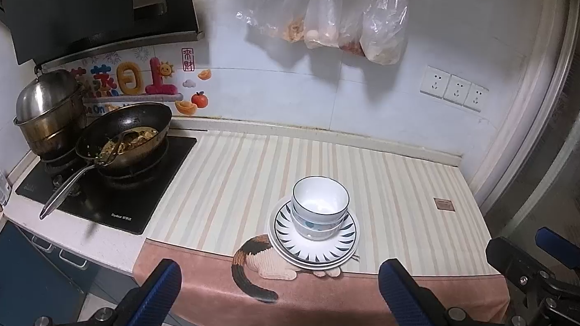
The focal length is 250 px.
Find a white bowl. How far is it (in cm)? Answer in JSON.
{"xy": [321, 199], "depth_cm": 53.8}
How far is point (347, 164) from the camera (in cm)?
76.9
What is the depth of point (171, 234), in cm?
55.3
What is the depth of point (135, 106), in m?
0.715
